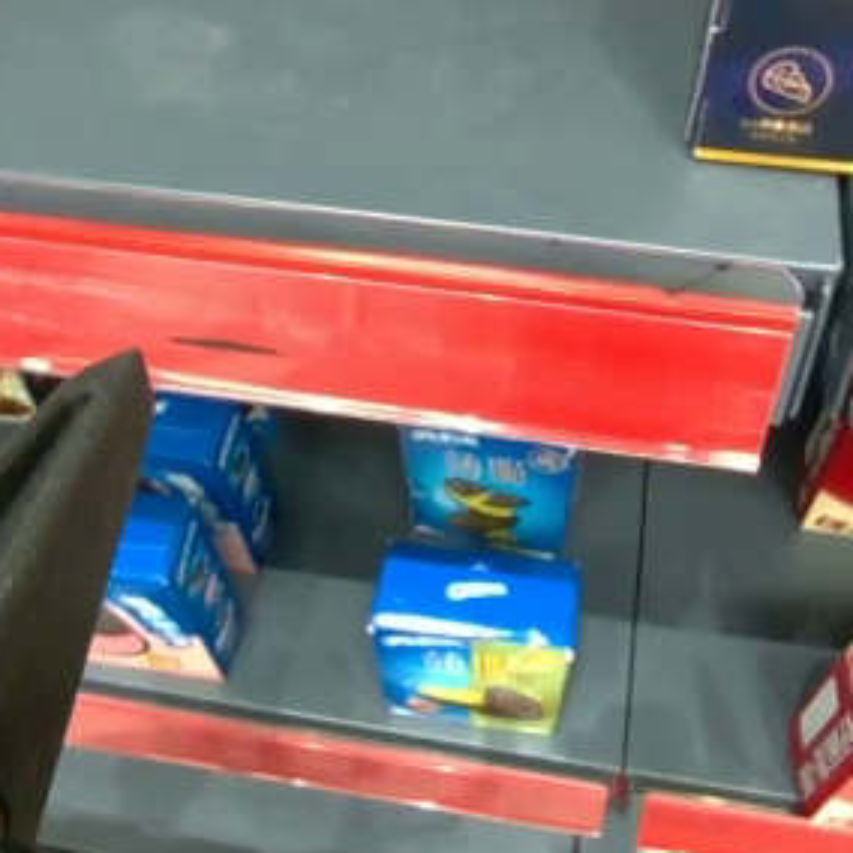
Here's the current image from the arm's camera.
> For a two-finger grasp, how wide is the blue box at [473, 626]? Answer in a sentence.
Measured across, the blue box at [473, 626] comes to 9.9 cm.
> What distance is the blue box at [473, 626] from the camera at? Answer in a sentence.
Seen from the camera, the blue box at [473, 626] lies at a depth of 47.3 cm.
